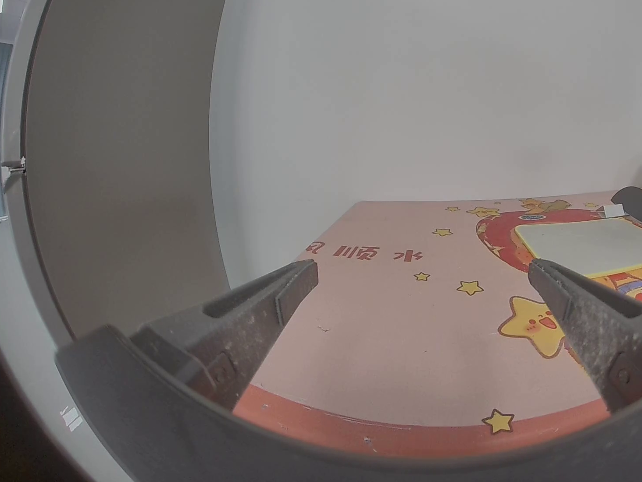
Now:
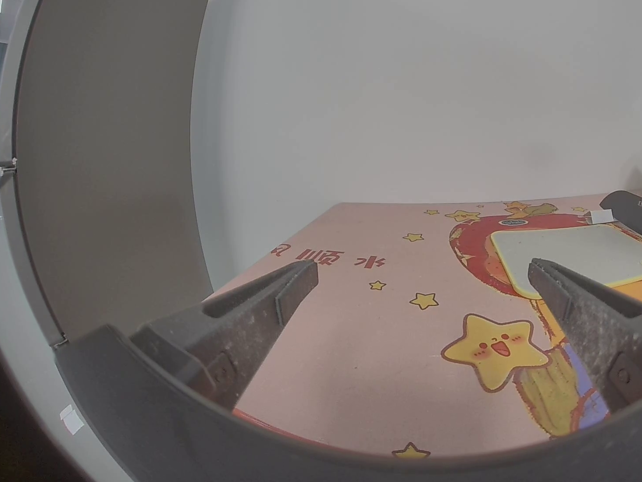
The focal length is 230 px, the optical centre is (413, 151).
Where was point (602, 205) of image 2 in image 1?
[613, 200]
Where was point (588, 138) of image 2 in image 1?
[597, 137]
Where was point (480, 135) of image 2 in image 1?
[497, 135]
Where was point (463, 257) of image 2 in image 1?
[494, 249]
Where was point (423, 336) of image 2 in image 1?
[478, 318]
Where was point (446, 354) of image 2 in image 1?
[502, 330]
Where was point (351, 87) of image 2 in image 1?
[371, 87]
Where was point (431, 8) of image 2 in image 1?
[449, 11]
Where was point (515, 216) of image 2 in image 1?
[533, 212]
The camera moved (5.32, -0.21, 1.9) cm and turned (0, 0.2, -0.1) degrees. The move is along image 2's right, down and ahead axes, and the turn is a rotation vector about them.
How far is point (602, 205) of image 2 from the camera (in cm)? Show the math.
In image 1: (613, 200)
Lens distortion: too large to triangulate
Depth by eye ≈ 41.7 cm
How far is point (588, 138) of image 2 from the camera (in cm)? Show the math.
In image 1: (597, 137)
Lens distortion: too large to triangulate
Depth by eye ≈ 63.0 cm
